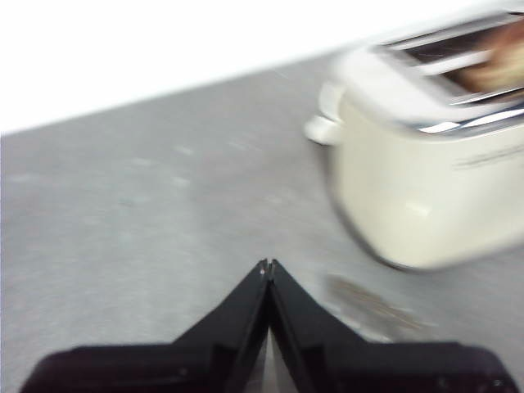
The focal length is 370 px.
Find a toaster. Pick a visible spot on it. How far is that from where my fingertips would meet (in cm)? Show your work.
Where the fingertips would meet: pixel (267, 271), depth ~ 13.3 cm
Toaster: pixel (428, 155), depth ~ 26.1 cm
Ahead = object depth - fingertip depth = 26.1 - 13.3 = 12.8 cm
Right of the fingertips ~ 11.2 cm
Down from the fingertips ~ -5.5 cm
Straight-line distance = sqrt(ahead**2 + right**2 + down**2) = sqrt(12.8**2 + 11.2**2 + (-5.5)**2) = 17.9 cm
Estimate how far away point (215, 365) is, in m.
0.058
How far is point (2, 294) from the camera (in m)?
0.410
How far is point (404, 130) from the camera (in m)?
0.256
